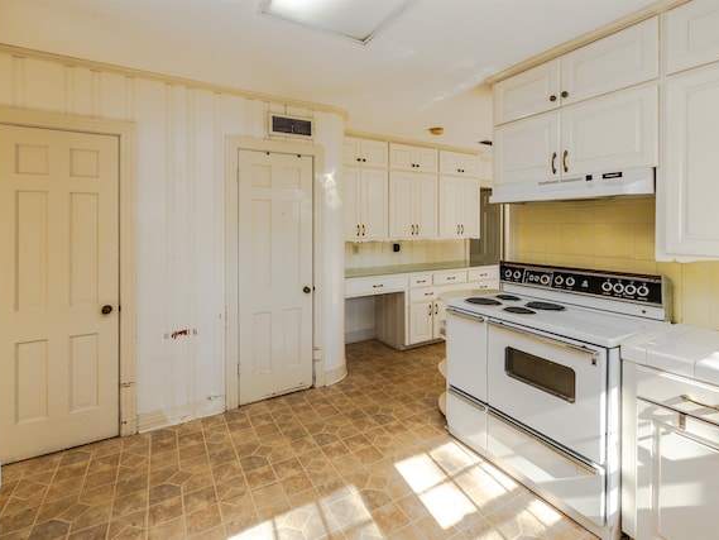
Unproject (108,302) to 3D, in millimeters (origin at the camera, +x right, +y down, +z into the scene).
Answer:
(-1658, 218, 2623)

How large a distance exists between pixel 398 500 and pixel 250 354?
1646 mm

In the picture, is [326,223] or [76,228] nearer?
[76,228]

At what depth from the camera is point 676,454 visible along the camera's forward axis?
1.45 meters

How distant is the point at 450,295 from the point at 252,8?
2105 mm

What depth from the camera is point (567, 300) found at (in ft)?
7.65

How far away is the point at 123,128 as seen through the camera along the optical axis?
2.60 m

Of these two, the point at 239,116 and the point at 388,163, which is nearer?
the point at 239,116

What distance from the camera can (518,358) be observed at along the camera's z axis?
2064 millimetres

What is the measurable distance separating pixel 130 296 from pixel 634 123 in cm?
313

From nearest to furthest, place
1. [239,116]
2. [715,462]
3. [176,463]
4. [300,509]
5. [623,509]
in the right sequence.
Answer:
[715,462], [623,509], [300,509], [176,463], [239,116]

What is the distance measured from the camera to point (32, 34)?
2.17 metres

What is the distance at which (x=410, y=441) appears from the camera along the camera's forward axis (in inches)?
99.5

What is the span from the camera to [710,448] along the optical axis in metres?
1.36

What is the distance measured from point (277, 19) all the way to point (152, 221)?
157 centimetres

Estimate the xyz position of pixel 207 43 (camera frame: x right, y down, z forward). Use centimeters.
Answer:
(-87, -130, 225)

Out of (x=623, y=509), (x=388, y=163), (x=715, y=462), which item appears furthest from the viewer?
(x=388, y=163)

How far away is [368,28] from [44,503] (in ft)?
9.85

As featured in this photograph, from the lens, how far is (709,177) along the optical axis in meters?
1.61

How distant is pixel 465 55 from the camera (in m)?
2.30

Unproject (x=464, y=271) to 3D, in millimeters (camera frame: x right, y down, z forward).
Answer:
(1304, 16, 4754)

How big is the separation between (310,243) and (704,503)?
9.16 ft

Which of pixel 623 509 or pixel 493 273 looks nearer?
pixel 623 509
